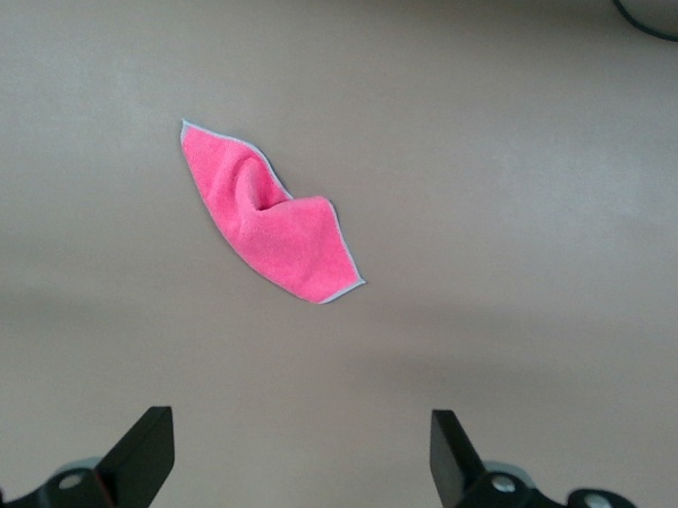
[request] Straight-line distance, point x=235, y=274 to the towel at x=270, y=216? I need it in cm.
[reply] 9.3 centimetres
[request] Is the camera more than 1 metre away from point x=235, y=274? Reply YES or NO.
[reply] NO
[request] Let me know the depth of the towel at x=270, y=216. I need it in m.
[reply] 0.536 metres
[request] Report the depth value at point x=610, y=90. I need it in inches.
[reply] 22.0 inches
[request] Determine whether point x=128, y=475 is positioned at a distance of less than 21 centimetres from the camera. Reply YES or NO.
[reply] YES
